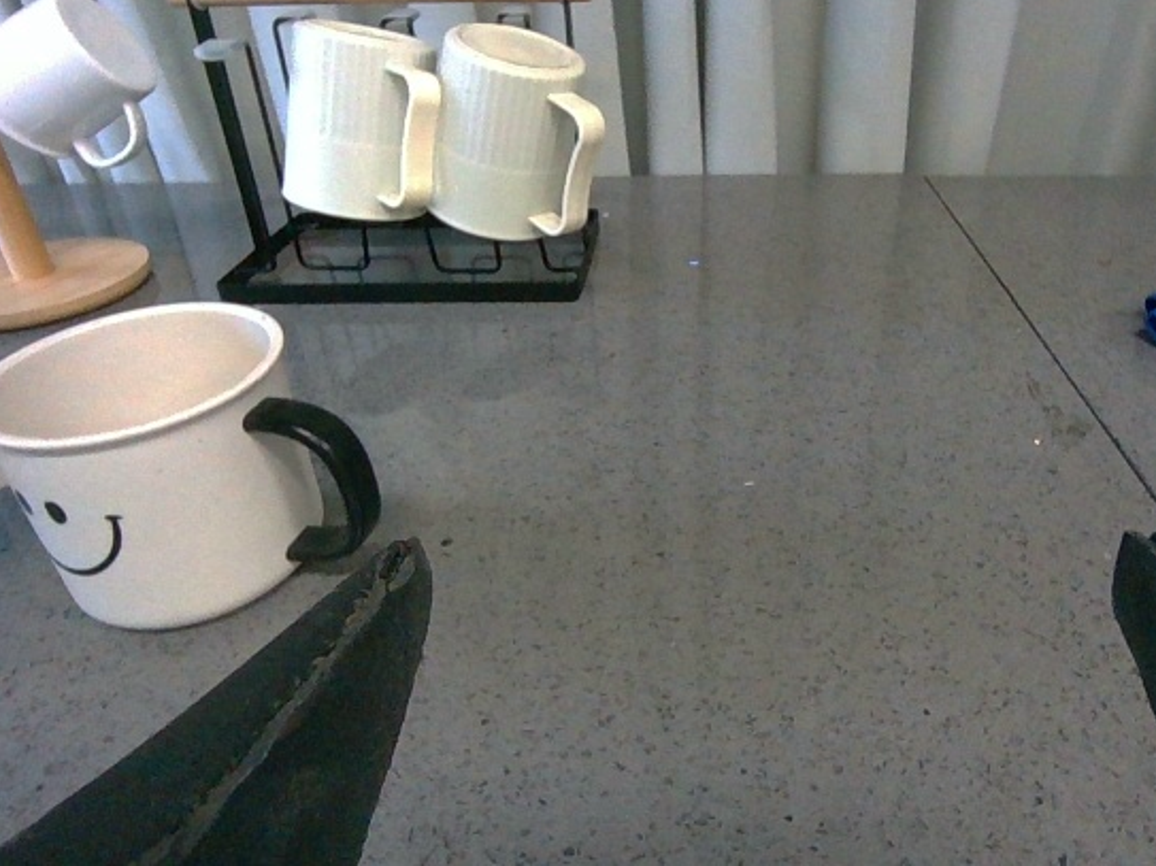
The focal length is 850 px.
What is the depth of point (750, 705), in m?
0.266
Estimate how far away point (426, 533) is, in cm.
33.6
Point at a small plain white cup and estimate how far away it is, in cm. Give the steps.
Pixel: (518, 147)
Endpoints: (513, 238), (526, 30)
Apparent span = √((526 - 513)² + (238 - 30)²) = 208 px
Physical span ≈ 11.3 cm
Depth = focal length · physical span / apparent span = 850 · 11.3 / 208 = 46.2 cm
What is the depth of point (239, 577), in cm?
29.1
